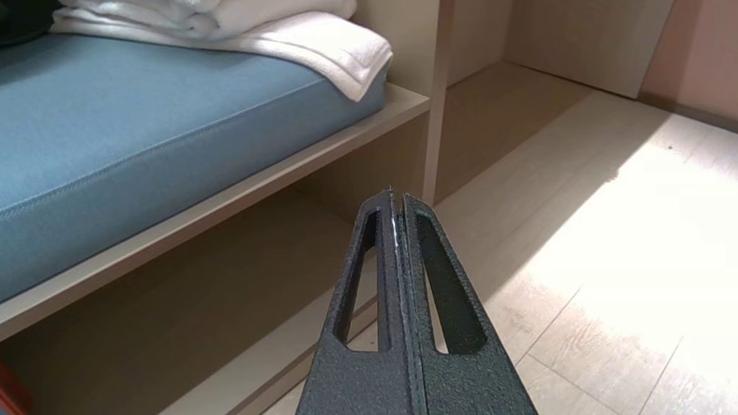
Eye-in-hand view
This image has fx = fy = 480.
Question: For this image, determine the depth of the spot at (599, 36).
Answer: 1.669 metres

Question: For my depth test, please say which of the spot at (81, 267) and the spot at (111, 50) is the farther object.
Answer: the spot at (111, 50)

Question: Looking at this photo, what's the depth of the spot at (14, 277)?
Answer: 0.399 metres

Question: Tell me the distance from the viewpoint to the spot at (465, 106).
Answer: 1.641 metres

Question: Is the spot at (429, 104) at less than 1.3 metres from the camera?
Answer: yes

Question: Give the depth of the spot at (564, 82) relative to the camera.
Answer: 1.793 metres

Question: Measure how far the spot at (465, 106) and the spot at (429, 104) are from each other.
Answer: 0.944 metres

